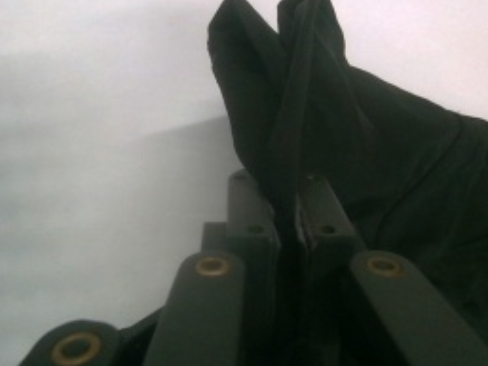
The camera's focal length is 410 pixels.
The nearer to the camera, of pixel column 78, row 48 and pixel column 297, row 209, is pixel column 297, row 209.
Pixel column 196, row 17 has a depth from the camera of 0.206 meters.
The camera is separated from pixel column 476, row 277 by 0.221 meters.
